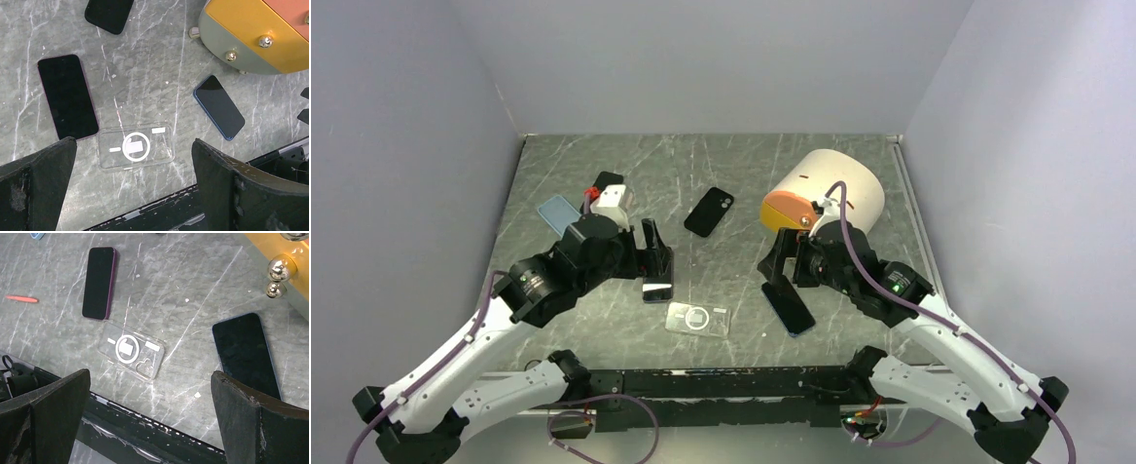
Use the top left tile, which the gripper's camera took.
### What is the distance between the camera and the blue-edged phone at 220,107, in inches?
19 inches

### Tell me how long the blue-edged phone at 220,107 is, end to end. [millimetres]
148 millimetres

